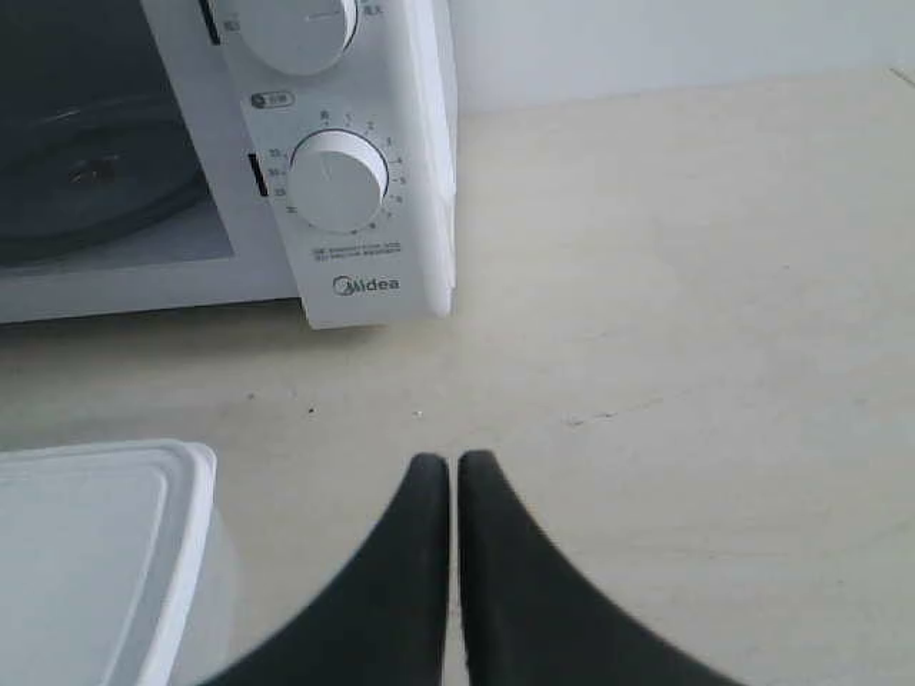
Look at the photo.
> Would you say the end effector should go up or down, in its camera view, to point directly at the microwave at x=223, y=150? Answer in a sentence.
Seen from the hand camera, aiming at the microwave calls for a shift up.
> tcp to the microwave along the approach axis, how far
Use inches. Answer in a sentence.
Along where the gripper points, the separation between its tips and the microwave is 10.5 inches.
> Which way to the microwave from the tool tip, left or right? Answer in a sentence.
In the photo, the microwave is found to the left of the gripper.
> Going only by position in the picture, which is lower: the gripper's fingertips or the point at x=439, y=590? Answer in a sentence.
The point at x=439, y=590 is lower in the picture.
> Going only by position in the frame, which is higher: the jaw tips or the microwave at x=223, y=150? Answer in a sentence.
The microwave at x=223, y=150 is higher in the frame.
